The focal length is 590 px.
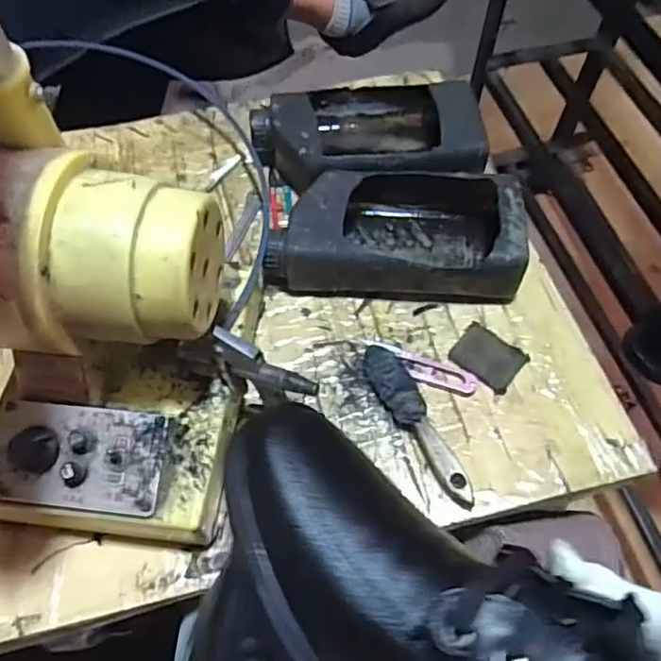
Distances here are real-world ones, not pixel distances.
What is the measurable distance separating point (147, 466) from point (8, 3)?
67.9 centimetres

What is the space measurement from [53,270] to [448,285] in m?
0.318

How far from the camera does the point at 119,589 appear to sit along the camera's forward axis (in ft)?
1.374

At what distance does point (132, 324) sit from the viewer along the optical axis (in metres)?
0.338

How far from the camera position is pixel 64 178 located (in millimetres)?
324

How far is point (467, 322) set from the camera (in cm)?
52.3

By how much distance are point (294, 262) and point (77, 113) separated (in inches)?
29.63

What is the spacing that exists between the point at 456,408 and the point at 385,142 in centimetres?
31.1

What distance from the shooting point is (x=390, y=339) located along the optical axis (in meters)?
0.519

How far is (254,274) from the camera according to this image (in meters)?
0.485

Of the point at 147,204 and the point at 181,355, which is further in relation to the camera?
the point at 181,355

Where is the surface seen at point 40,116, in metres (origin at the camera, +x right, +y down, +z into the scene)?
(-0.162, -0.119, 0.330)

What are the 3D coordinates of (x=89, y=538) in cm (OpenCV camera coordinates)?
(-17.7, 15.3, 43.6)

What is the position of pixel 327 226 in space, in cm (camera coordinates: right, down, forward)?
(-0.3, -8.9, 50.4)

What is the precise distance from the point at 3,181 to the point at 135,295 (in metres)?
0.089

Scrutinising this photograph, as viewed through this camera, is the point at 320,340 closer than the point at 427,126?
Yes

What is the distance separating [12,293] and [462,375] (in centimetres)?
33.5

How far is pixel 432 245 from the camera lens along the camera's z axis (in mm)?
563

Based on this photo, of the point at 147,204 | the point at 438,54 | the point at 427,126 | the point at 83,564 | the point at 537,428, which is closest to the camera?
the point at 147,204

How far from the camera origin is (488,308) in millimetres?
535

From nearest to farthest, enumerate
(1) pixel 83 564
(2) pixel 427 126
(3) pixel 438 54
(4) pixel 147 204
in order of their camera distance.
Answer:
(4) pixel 147 204 < (1) pixel 83 564 < (2) pixel 427 126 < (3) pixel 438 54

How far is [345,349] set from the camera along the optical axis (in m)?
0.514
